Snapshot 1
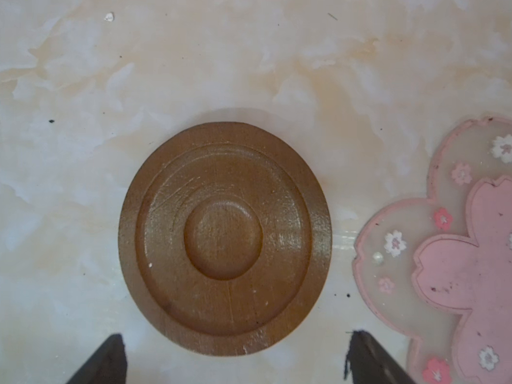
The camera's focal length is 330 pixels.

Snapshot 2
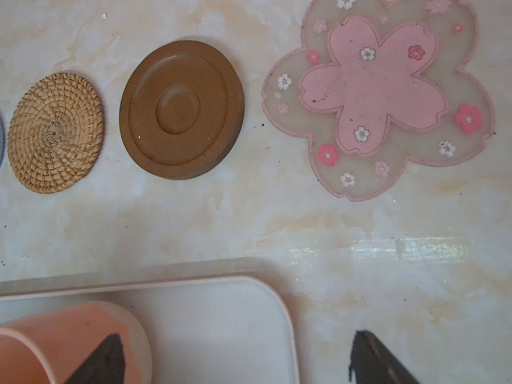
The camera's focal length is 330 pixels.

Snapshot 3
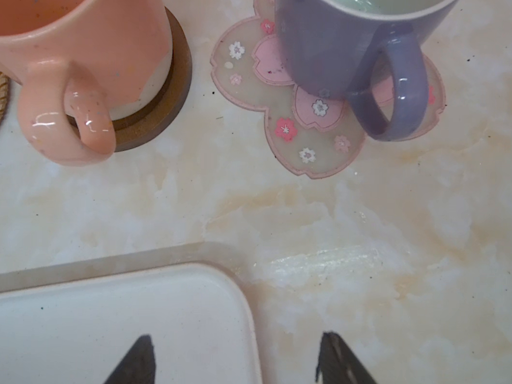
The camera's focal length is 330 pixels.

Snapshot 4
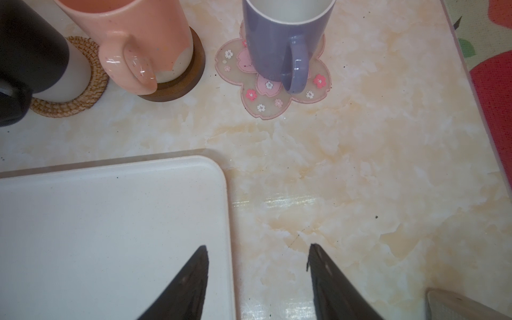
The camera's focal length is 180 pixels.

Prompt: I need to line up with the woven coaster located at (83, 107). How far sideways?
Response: left by 21.8 cm

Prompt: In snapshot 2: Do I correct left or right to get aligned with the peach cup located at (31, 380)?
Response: left

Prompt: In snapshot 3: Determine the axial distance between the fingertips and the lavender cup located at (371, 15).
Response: ~8.0 cm

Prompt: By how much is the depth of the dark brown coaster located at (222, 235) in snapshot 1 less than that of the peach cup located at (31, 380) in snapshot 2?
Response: 5.0 cm

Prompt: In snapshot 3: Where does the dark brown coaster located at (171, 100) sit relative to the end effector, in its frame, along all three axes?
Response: left by 4.3 cm, up by 3.1 cm and forward by 14.7 cm

